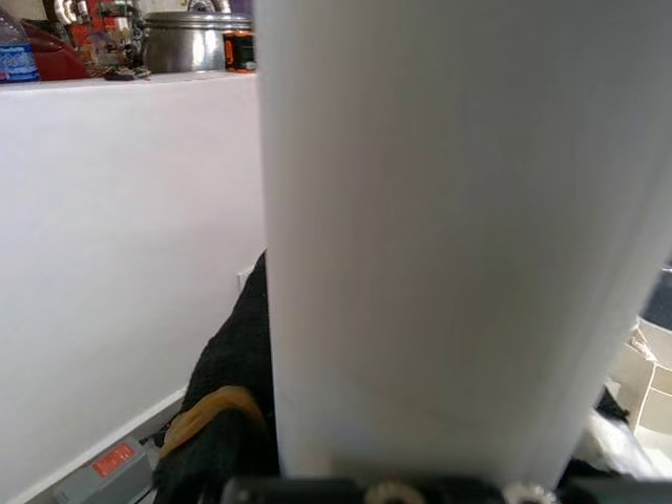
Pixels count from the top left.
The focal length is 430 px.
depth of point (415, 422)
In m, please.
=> 0.064 m
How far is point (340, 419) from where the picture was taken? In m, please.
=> 0.066 m
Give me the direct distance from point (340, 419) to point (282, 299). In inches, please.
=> 0.8 in
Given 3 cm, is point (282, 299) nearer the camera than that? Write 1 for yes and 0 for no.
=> 0
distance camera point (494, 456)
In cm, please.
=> 6.6 cm
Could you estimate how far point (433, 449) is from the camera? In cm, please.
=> 6.5 cm
